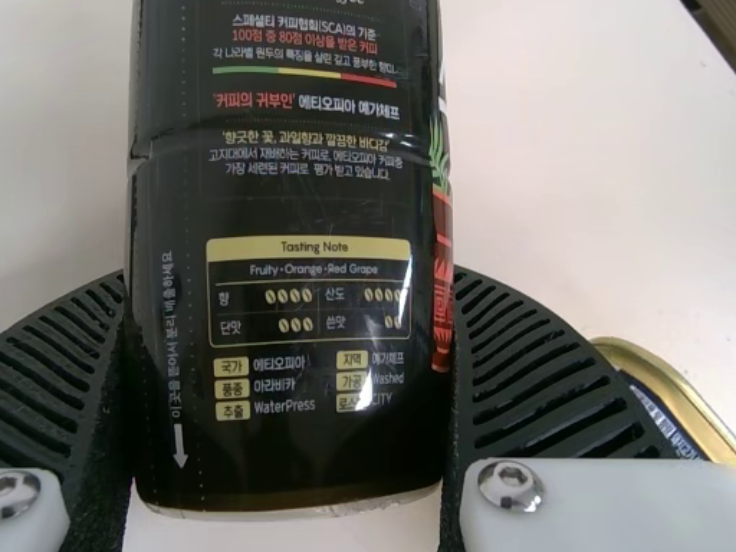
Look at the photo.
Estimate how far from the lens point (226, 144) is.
0.085 metres
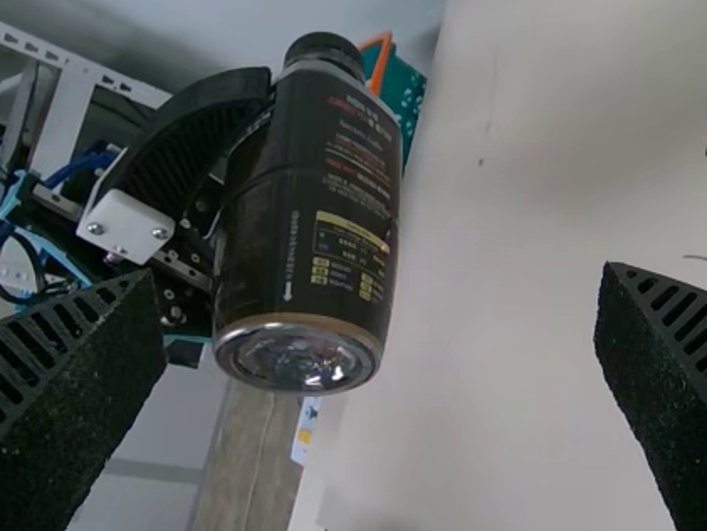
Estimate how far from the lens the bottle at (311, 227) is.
0.234 metres
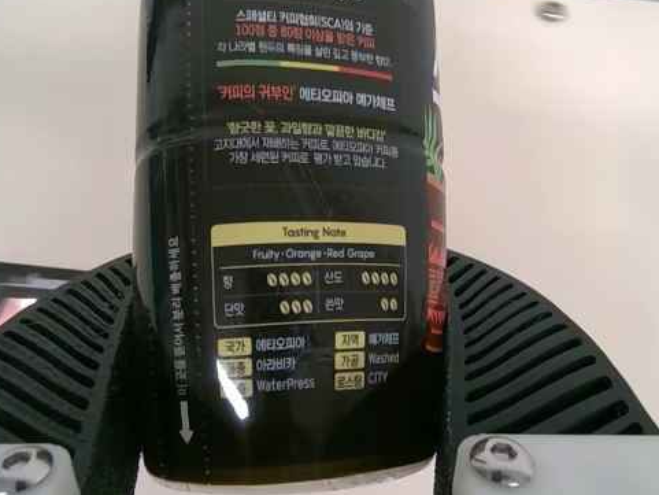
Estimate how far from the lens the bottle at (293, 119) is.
0.088 metres
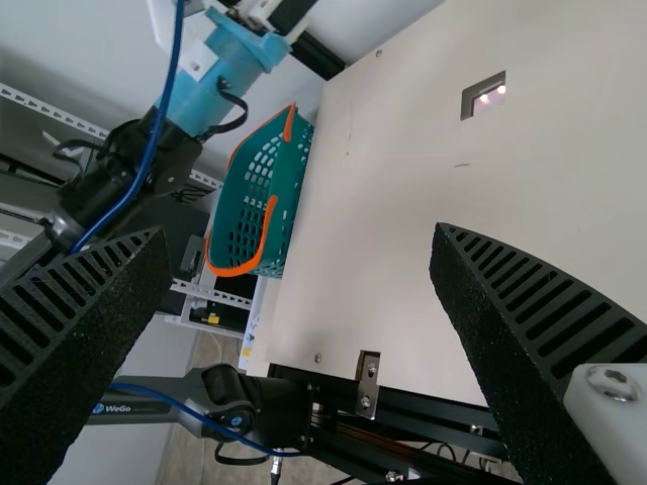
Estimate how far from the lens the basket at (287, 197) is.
0.790 metres
